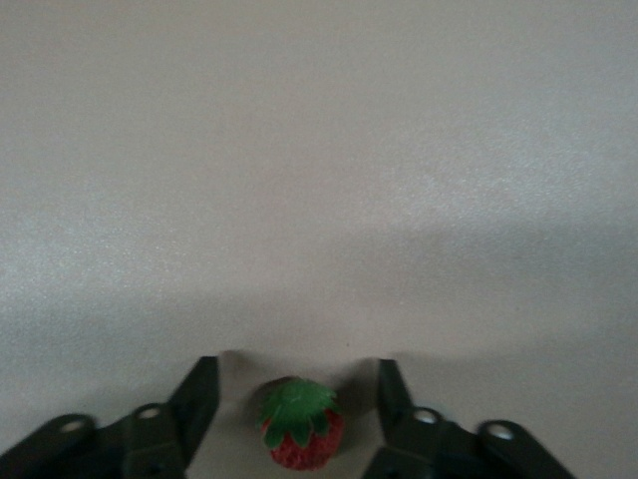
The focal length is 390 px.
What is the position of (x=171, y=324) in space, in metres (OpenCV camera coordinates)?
(-0.061, 0.033, 0.155)

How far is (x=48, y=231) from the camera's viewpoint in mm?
156

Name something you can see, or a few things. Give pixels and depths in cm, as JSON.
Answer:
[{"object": "small red strawberry", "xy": [301, 435], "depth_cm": 13.0}]

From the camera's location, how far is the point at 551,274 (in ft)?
0.52

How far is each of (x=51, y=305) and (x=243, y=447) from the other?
3.79 inches

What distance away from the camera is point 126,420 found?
110mm

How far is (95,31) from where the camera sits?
0.526ft

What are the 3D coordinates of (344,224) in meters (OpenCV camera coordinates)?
(0.009, -0.008, 0.158)

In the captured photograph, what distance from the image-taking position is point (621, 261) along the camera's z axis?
159mm

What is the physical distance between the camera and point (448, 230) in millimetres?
159

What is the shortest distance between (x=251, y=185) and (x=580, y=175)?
0.450 ft

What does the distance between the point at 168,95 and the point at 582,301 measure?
0.627 feet

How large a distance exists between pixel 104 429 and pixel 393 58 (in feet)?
0.56

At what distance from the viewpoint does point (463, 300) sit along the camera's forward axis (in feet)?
0.52

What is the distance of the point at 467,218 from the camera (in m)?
0.16
